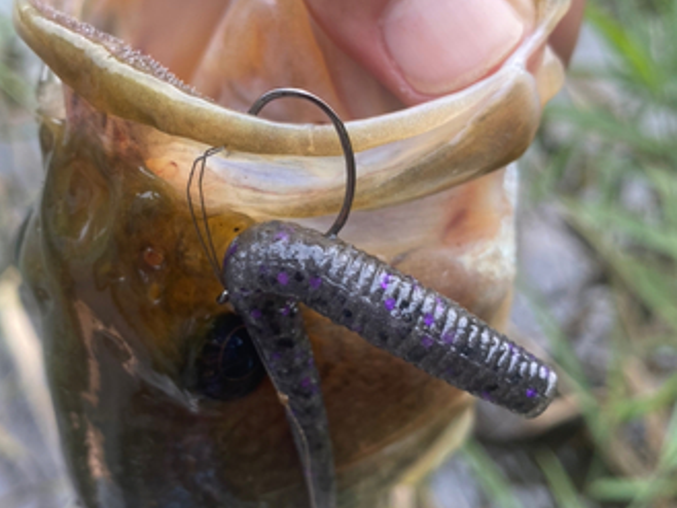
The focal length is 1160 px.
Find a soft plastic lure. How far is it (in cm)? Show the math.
Pixel: (363, 311)
Opposite edges: (194, 216), (536, 414)
Size in pixels = sqrt((536 - 194)^2 + (414 - 216)^2) = 395 px
Actual size ≈ 4.8 cm
Depth = focal length * actual size / size in pixels = 1160 * 4.8 / 395 = 14.1 cm
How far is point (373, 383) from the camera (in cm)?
17.0
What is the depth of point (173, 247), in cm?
15.7
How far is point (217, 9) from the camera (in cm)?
20.5
